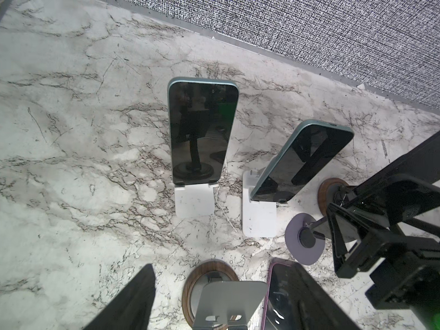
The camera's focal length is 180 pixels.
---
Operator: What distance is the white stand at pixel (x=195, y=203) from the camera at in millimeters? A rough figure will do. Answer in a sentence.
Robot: In camera coordinates, the white stand at pixel (x=195, y=203) has a depth of 305 millimeters.
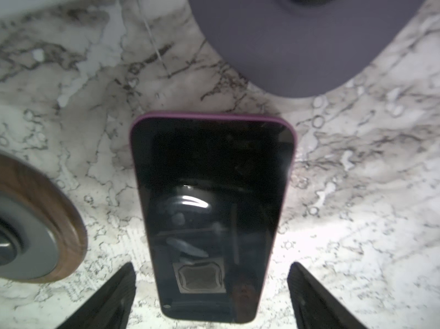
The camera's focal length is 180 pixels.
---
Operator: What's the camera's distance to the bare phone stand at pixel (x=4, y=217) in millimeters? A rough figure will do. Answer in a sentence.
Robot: The bare phone stand at pixel (x=4, y=217) has a depth from the camera of 90 millimeters.
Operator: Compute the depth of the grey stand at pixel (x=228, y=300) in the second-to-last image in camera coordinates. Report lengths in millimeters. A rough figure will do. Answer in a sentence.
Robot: The distance from the camera to the grey stand at pixel (x=228, y=300) in the second-to-last image comes out to 189 millimeters.
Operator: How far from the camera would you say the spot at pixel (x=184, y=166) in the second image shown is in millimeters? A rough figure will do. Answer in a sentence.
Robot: Seen from the camera, the spot at pixel (x=184, y=166) in the second image shown lies at a depth of 81 millimeters.
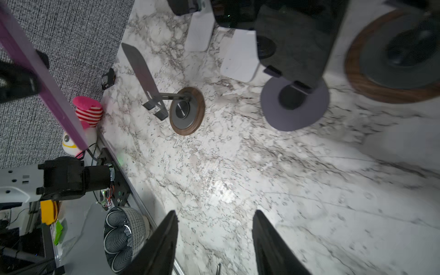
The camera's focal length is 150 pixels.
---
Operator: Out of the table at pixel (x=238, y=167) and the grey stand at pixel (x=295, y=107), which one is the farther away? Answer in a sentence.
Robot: Of the table at pixel (x=238, y=167) and the grey stand at pixel (x=295, y=107), the more remote from the camera is the table.
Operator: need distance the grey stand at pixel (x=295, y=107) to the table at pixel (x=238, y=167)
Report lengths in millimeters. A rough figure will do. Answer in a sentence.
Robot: The 3D distance between the grey stand at pixel (x=295, y=107) and the table at pixel (x=238, y=167) comes to 117 millimeters.
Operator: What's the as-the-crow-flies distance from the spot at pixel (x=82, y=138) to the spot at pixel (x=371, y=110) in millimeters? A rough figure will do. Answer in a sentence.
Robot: distance from the spot at pixel (x=82, y=138) to the spot at pixel (x=371, y=110) is roughly 307 millimeters
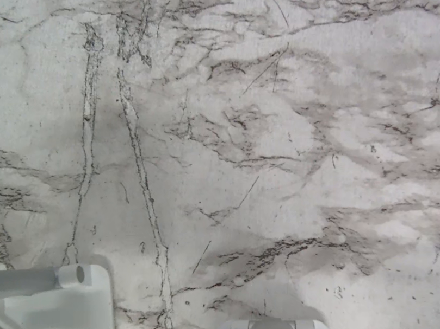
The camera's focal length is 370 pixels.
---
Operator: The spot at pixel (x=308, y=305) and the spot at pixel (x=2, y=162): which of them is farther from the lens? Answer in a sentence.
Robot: Comparing the spot at pixel (x=308, y=305) with the spot at pixel (x=2, y=162), the object at greater depth is the spot at pixel (x=2, y=162).
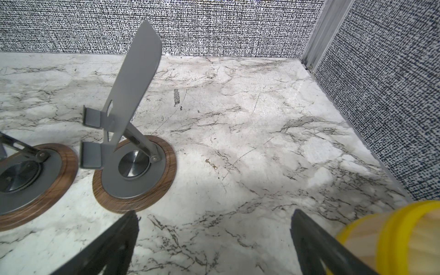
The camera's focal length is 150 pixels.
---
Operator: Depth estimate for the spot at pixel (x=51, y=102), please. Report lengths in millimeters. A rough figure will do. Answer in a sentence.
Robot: The spot at pixel (x=51, y=102) is at a depth of 260 millimeters.
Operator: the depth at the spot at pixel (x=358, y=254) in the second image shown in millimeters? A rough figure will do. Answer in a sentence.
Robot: The range from the camera to the spot at pixel (x=358, y=254) in the second image shown is 118 millimeters.
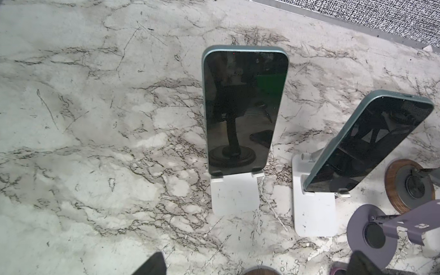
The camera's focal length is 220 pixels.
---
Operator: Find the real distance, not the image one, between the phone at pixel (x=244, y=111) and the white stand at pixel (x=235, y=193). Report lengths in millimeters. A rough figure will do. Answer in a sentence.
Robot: Measured in 3D, the distance from the phone at pixel (x=244, y=111) to the white stand at pixel (x=235, y=193) is 136 millimeters.
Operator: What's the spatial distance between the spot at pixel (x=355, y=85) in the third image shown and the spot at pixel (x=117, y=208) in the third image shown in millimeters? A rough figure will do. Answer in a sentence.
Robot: The spot at pixel (x=355, y=85) in the third image shown and the spot at pixel (x=117, y=208) in the third image shown are 442 millimeters apart.
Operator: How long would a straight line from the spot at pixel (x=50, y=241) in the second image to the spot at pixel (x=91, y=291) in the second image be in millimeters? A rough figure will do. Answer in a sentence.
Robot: The segment joining the spot at pixel (x=50, y=241) in the second image and the spot at pixel (x=91, y=291) in the second image has a length of 61 millimeters.
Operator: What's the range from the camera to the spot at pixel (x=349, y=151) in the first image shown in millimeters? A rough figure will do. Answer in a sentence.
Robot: Looking through the camera, the spot at pixel (x=349, y=151) in the first image shown is about 422 millimeters away.
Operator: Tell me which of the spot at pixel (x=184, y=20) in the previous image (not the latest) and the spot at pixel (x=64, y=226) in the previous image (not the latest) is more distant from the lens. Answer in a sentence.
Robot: Seen from the camera, of the spot at pixel (x=184, y=20) in the previous image (not the latest) and the spot at pixel (x=64, y=226) in the previous image (not the latest) the further one is the spot at pixel (x=184, y=20) in the previous image (not the latest).
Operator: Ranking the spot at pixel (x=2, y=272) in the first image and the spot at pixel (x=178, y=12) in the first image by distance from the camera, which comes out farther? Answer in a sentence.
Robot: Looking at the spot at pixel (x=2, y=272) in the first image and the spot at pixel (x=178, y=12) in the first image, the one further back is the spot at pixel (x=178, y=12) in the first image.
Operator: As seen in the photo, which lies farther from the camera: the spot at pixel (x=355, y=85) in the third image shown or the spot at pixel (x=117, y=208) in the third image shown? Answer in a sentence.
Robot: Of the spot at pixel (x=355, y=85) in the third image shown and the spot at pixel (x=117, y=208) in the third image shown, the one farther from the camera is the spot at pixel (x=117, y=208) in the third image shown.
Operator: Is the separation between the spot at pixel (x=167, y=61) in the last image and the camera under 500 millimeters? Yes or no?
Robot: Yes
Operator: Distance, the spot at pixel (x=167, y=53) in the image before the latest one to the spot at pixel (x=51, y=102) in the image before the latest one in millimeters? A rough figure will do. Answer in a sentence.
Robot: The estimated distance from the spot at pixel (x=51, y=102) in the image before the latest one to the spot at pixel (x=167, y=53) in the image before the latest one is 247 millimeters.
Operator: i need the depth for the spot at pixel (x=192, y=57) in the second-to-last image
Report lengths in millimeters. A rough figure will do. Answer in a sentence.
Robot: From the lens, the spot at pixel (x=192, y=57) in the second-to-last image is about 374 millimeters away.
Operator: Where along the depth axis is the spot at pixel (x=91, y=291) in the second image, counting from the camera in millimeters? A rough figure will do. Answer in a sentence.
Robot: Along the camera's viewing axis, the spot at pixel (x=91, y=291) in the second image is 133 millimeters out.
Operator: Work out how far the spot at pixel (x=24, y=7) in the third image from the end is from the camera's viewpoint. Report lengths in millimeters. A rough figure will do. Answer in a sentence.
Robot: The spot at pixel (x=24, y=7) in the third image from the end appears at a camera distance of 300 millimeters.
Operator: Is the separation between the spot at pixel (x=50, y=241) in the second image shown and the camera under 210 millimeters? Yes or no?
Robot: Yes
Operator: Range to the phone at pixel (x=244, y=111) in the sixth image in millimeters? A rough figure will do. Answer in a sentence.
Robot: Judging by eye, the phone at pixel (x=244, y=111) in the sixth image is 197 millimeters from the camera.
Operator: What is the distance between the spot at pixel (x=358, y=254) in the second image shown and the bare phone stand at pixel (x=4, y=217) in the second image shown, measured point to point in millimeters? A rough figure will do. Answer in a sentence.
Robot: A string stretched from the spot at pixel (x=358, y=254) in the second image shown to the bare phone stand at pixel (x=4, y=217) in the second image shown would measure 203 millimeters.
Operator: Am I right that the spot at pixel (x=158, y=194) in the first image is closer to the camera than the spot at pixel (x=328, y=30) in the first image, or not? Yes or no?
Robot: Yes
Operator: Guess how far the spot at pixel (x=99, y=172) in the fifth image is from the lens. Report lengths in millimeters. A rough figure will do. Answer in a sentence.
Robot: In camera coordinates, the spot at pixel (x=99, y=172) in the fifth image has a depth of 178 millimeters.
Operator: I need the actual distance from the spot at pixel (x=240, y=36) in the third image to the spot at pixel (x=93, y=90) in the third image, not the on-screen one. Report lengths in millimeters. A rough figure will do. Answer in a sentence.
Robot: The direct distance between the spot at pixel (x=240, y=36) in the third image and the spot at pixel (x=93, y=90) in the third image works out to 600 millimeters.
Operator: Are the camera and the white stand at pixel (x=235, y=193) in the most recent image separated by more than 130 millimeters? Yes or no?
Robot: Yes
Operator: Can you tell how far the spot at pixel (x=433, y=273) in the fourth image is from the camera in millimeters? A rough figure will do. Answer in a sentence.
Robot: The distance from the camera to the spot at pixel (x=433, y=273) in the fourth image is 193 millimeters.
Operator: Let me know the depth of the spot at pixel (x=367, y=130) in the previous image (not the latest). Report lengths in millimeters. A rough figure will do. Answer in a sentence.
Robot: The camera is separated from the spot at pixel (x=367, y=130) in the previous image (not the latest) by 303 millimeters.
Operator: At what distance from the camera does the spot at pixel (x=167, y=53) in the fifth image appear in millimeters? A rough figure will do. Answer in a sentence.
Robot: Along the camera's viewing axis, the spot at pixel (x=167, y=53) in the fifth image is 390 millimeters out.
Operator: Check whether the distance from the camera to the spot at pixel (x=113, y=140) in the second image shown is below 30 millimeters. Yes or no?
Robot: No
